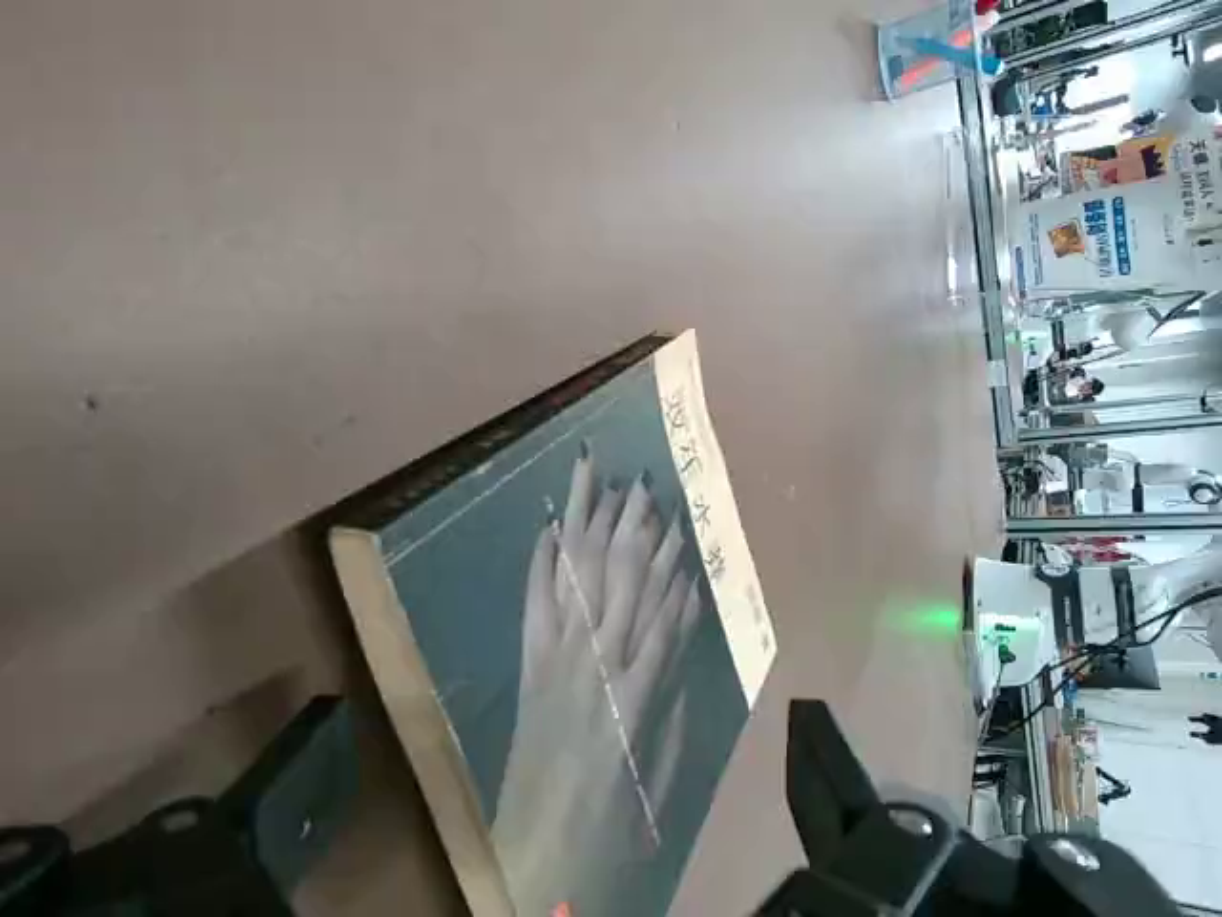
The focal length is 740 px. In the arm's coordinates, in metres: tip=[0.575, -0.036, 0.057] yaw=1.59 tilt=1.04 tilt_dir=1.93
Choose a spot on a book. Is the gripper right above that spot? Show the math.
Book: at (590, 629)
Spot straight below the gripper: (483, 699)
Offset right in the picture ≈ 0.051 m
Offset up in the picture ≈ 0.013 m
Picture right, in the arm's axes = (cos(yaw), sin(yaw)) = (cos(1.59), sin(1.59)) = (-0.019, 1.000)
Picture up, in the arm's axes = (-sin(yaw), cos(yaw)) = (-1.000, -0.019)
Move = offset right · picture right + offset up · picture up = 0.051 · (-0.019, 1.000) + 0.013 · (-1.000, -0.019) = (-0.014, 0.051) m
Goal = tip + move = (0.575, -0.036) + (-0.014, 0.051) = (0.561, 0.015) m
Distance to move = √((-0.014)² + 0.051²) = 0.053 m
Lined up (within 0.02 m)? 0.053 ≥ 0.02, so no
